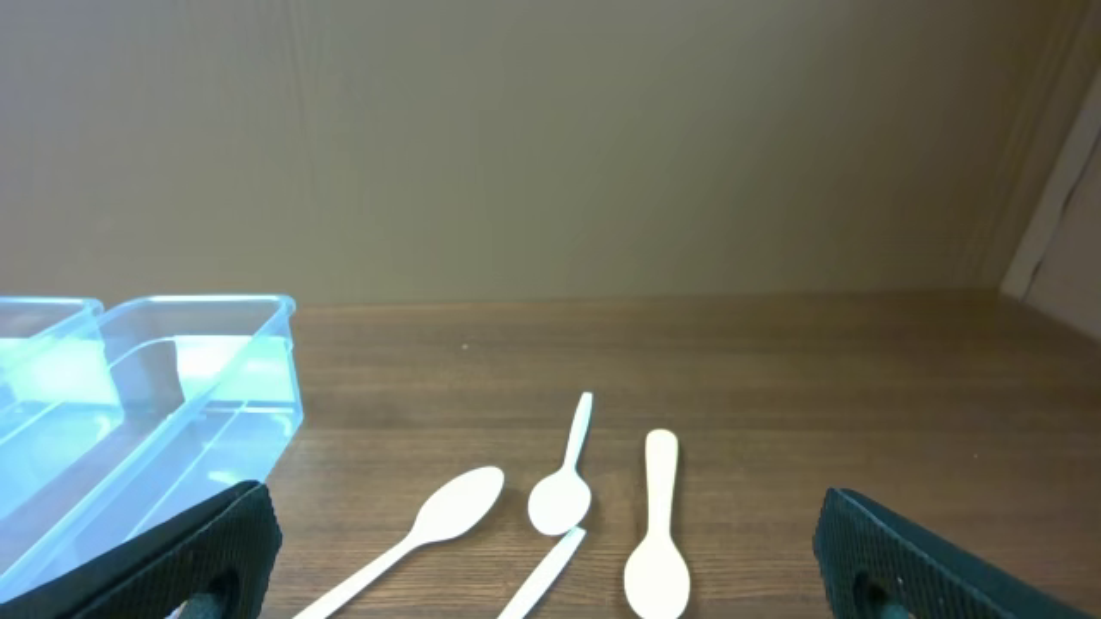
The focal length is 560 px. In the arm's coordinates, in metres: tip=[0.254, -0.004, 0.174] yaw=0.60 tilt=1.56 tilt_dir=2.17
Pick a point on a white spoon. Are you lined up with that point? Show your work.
White spoon: pixel (456, 506)
Going straight down, the gripper lands: below the picture
Error right in the picture ≈ -0.058 m
Error up in the picture ≈ 0.189 m
Picture right, in the arm's axes = (cos(yaw), sin(yaw)) = (cos(0.60), sin(0.60)) = (0.825, 0.565)
Picture up, in the arm's axes = (-sin(yaw), cos(yaw)) = (-0.565, 0.825)
Move = error right · picture right + error up · picture up = -0.058 · (0.825, 0.565) + 0.189 · (-0.565, 0.825) = (-0.155, 0.123) m
Goal = tip + move = (0.254, -0.004) + (-0.155, 0.123) = (0.099, 0.119) m
Distance to move = √((-0.155)² + 0.123²) = 0.198 m
Lined up (within 0.02 m)? 0.198 ≥ 0.02, so no
